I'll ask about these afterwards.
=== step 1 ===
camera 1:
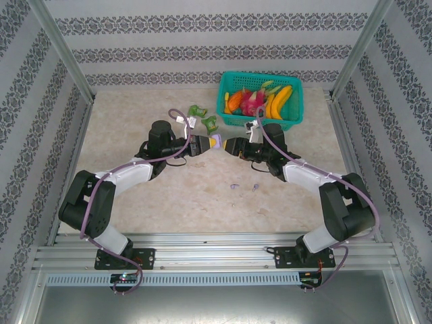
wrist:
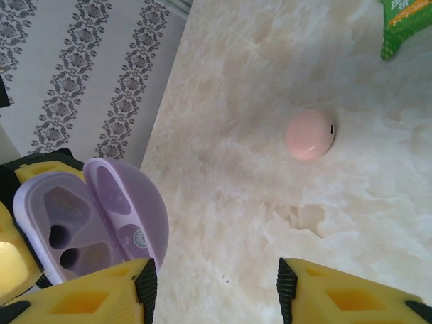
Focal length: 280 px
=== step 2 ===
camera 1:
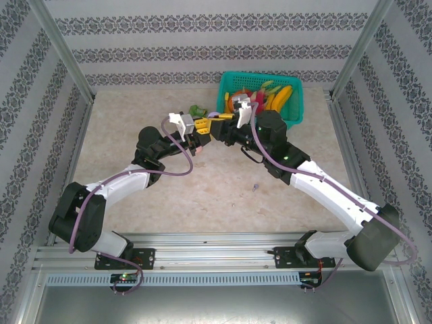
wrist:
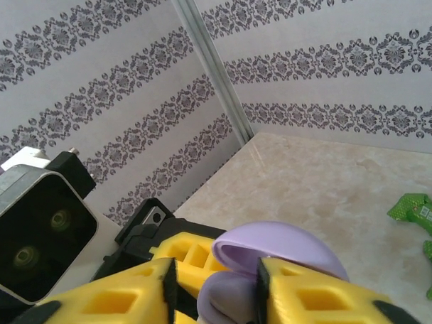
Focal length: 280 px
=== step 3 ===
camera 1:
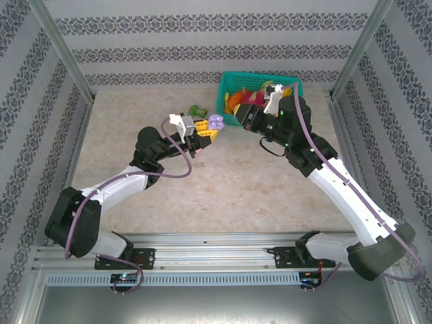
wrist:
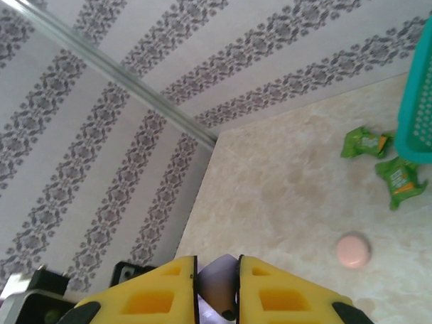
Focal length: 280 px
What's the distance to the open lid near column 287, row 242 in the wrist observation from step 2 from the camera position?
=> 90 mm
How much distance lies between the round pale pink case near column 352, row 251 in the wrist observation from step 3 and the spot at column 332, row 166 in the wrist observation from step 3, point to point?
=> 180 mm
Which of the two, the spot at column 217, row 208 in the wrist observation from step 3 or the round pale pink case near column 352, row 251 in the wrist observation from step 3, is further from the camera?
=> the spot at column 217, row 208 in the wrist observation from step 3
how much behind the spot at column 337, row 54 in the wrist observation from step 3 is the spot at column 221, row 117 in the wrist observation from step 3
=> 321 mm
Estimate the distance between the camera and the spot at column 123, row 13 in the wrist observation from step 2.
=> 639 mm
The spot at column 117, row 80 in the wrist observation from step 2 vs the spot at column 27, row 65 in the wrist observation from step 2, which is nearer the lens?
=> the spot at column 27, row 65 in the wrist observation from step 2
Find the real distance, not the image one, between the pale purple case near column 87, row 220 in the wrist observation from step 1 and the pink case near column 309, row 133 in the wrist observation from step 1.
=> 207 mm
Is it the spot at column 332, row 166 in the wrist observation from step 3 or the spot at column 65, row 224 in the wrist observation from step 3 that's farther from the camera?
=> the spot at column 65, row 224 in the wrist observation from step 3
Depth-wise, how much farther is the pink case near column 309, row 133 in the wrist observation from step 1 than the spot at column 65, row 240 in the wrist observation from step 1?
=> 160 mm
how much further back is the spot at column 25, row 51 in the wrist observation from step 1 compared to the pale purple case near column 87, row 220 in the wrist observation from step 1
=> 493 mm
